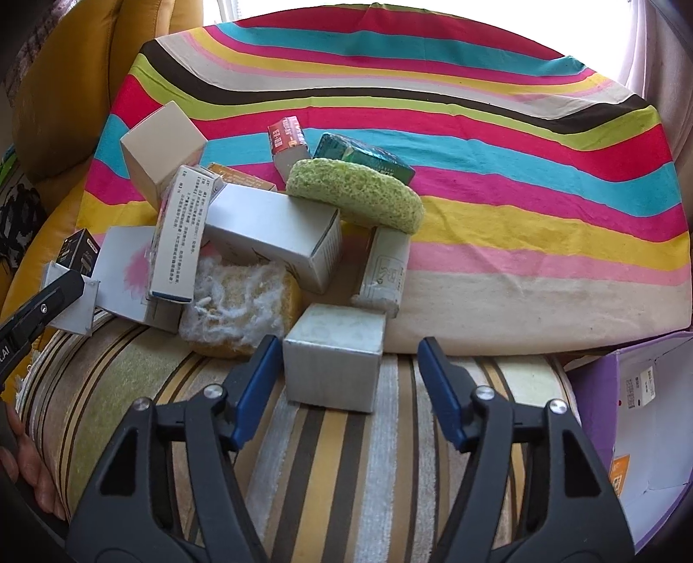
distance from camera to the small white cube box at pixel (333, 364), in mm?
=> Roughly 100 millimeters from the viewpoint.
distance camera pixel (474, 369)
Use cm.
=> Depth: 13.4 centimeters.
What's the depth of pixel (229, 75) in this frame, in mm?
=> Maybe 348 millimeters.
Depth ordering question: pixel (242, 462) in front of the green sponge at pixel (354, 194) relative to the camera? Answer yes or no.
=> yes
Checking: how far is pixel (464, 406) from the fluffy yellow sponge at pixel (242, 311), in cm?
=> Around 10.4 centimeters, point to point.
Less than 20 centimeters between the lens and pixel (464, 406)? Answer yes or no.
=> yes
